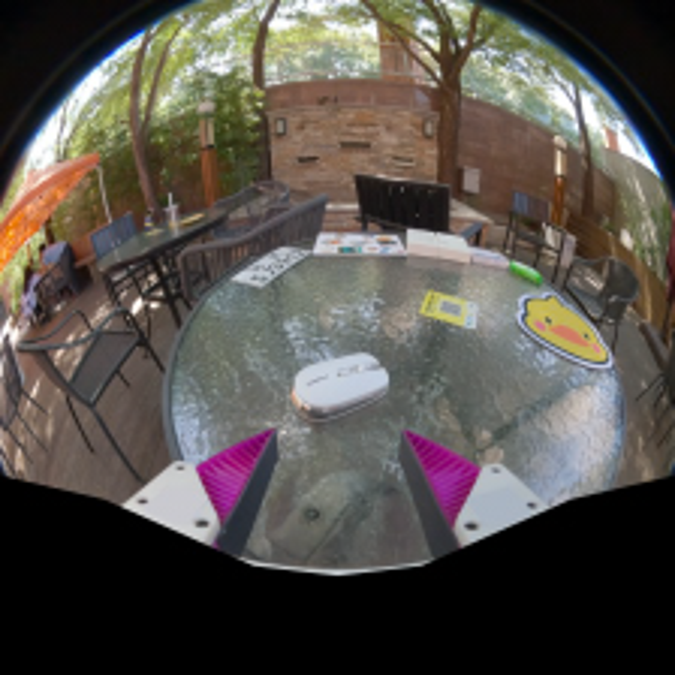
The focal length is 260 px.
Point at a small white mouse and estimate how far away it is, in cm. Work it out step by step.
Pixel: (335, 387)
Endpoints: (293, 401), (385, 371)
Span in the image = √((385 - 293)² + (401 - 371)²) = 97 px
Actual span ≈ 9.4 cm
Depth = focal length × actual span / span in the image = 260 × 9.4 / 97 = 25.2 cm
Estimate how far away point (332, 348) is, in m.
0.318
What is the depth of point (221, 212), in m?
1.143
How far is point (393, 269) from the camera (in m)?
0.490
